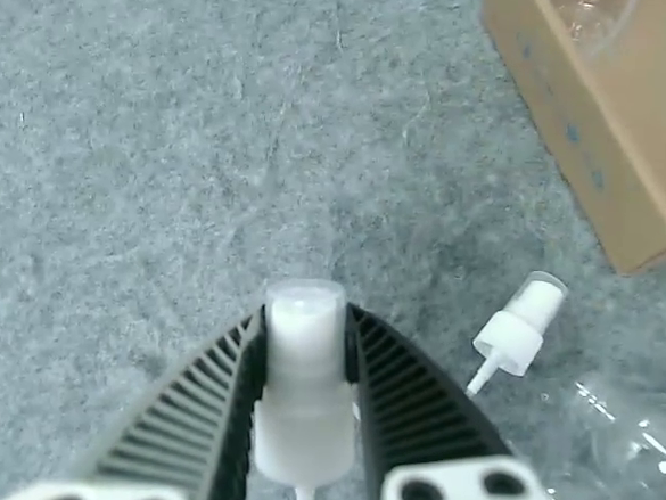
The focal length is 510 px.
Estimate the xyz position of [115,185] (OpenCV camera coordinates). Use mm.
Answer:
(-118, -35, 281)

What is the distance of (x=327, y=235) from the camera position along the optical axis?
0.842 feet

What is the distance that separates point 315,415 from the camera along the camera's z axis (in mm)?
131

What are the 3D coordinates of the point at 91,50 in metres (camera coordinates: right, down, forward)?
(-0.145, -0.119, 0.311)

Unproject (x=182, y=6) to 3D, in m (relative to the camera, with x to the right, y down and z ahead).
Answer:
(-0.090, -0.146, 0.312)

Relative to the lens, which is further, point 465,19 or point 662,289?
point 465,19

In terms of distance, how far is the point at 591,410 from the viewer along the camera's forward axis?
0.210 metres

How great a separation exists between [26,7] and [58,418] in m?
0.259

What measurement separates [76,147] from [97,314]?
0.099m

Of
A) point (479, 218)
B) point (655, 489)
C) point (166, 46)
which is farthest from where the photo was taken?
point (166, 46)

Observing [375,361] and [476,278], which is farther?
[476,278]

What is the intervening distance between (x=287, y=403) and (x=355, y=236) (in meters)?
0.135

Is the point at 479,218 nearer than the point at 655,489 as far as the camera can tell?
No

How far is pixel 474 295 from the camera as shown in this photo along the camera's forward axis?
0.237 meters

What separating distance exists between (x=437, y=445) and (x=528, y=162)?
7.84 inches

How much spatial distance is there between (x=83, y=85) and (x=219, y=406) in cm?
27.3

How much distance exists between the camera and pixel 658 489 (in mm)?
196

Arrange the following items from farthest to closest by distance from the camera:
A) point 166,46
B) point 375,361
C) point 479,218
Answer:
point 166,46
point 479,218
point 375,361

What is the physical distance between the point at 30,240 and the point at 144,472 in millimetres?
243

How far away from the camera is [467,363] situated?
23.0cm

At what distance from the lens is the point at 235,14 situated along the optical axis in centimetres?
30.4

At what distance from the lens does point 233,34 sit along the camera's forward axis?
0.982 feet

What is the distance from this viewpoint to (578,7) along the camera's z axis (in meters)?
0.271
